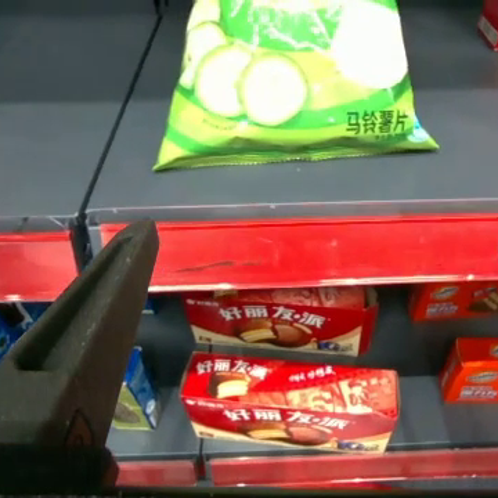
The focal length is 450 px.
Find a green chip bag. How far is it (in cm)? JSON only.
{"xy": [289, 76], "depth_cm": 25.4}
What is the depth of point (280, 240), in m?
0.259
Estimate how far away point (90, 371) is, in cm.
8.0
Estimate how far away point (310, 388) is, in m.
0.509
